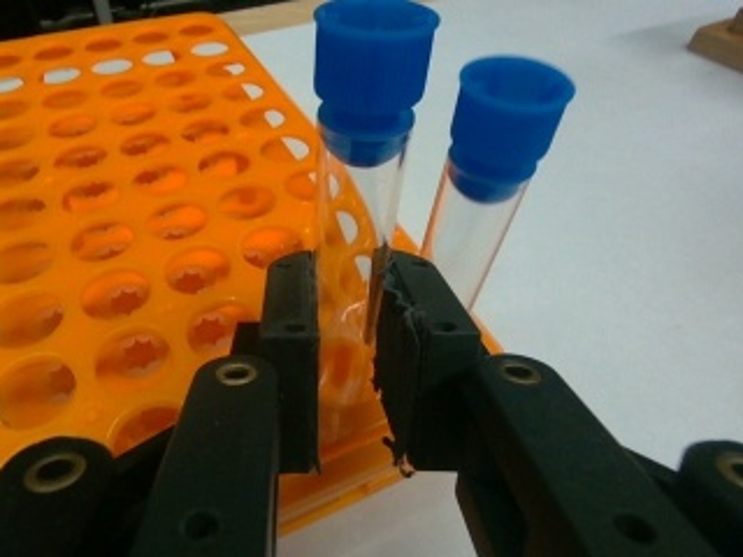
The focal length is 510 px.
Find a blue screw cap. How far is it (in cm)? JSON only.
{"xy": [516, 91], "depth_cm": 7.6}
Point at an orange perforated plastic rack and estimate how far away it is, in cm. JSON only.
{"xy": [138, 186], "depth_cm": 16.9}
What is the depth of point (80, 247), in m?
0.149
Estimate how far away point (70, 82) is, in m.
0.213
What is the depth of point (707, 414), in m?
0.166
